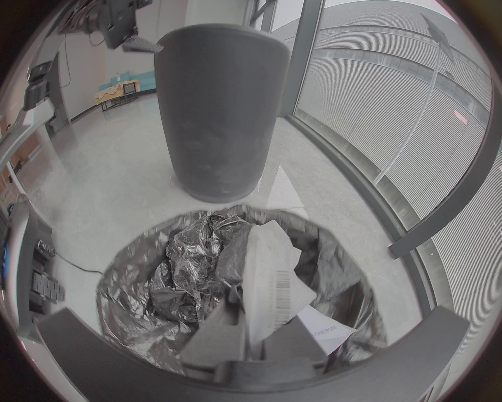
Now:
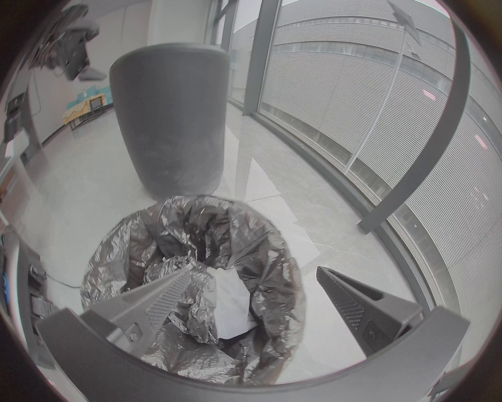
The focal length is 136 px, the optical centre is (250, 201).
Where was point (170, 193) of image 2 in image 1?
[207, 188]
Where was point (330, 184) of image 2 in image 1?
[365, 201]
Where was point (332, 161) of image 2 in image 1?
[368, 177]
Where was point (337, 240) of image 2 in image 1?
[369, 262]
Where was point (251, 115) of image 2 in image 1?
[286, 117]
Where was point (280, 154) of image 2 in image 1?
[316, 162]
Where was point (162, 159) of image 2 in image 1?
[206, 152]
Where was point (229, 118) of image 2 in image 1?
hidden
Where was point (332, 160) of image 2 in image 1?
[368, 176]
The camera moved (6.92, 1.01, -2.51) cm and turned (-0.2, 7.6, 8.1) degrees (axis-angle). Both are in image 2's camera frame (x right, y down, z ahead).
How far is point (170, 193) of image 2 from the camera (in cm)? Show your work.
Same point in image 1: (207, 188)
Lens distortion: too large to triangulate
Depth ≈ 37.4 cm
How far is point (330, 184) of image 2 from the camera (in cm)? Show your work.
Same point in image 1: (365, 201)
Lens distortion: too large to triangulate
Depth ≈ 66.2 cm
